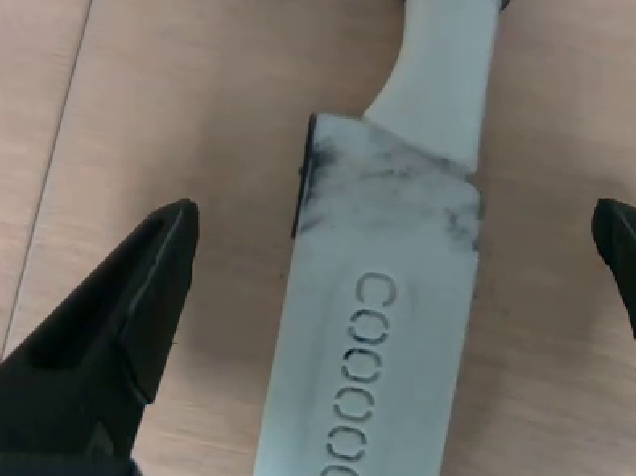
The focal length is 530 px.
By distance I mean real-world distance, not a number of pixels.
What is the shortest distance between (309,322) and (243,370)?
0.116ft

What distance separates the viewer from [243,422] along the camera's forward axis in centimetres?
14.0

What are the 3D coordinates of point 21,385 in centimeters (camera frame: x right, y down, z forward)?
(-4.0, 2.0, 7.4)

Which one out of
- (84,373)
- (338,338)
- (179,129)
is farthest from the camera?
(179,129)

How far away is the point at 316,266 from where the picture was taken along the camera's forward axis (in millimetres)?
115

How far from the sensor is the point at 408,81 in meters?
0.120

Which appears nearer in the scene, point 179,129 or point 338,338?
point 338,338

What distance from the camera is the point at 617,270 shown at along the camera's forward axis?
0.111 meters

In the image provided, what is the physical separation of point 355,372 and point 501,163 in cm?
7.1

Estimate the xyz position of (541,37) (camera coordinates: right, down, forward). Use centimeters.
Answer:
(6.4, -5.7, 14.3)

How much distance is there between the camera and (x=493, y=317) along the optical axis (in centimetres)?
13.7

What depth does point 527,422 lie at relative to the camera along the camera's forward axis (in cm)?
13.5

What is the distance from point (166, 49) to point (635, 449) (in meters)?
0.169

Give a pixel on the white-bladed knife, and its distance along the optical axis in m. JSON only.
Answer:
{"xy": [387, 338], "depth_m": 0.113}

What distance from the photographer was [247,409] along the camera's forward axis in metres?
0.140

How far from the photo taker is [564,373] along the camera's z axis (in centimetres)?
13.5
